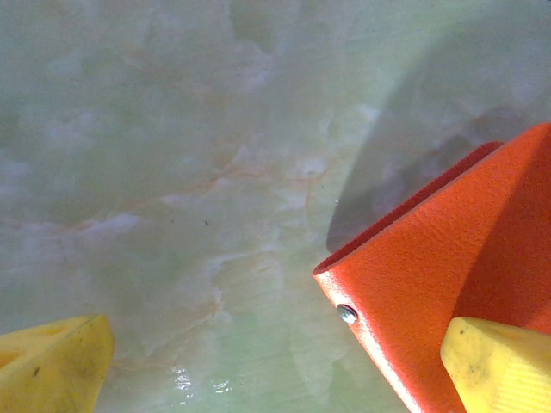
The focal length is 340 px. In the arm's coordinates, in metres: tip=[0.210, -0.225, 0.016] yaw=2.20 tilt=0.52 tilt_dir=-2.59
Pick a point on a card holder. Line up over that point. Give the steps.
Card holder: at (448, 275)
Spot straight below the gripper: (278, 305)
Gap right in the image ≈ 0.045 m
Gap up in the image ≈ 0.012 m
Image right, in the arm's axes = (cos(yaw), sin(yaw)) = (cos(2.20), sin(2.20)) = (-0.589, 0.808)
Image up, in the arm's axes = (-sin(yaw), cos(yaw)) = (-0.808, -0.589)
Move = gap right × image right + gap up × image up = 0.045 × (-0.589, 0.808) + 0.012 × (-0.808, -0.589) = (-0.036, 0.029) m
Target = tip + move = (0.210, -0.225) + (-0.036, 0.029) = (0.174, -0.196) m
Length of the move = √((-0.036)² + 0.029²) = 0.046 m
Lined up to begin with (within 0.02 m)? 0.046 ≥ 0.02, so no
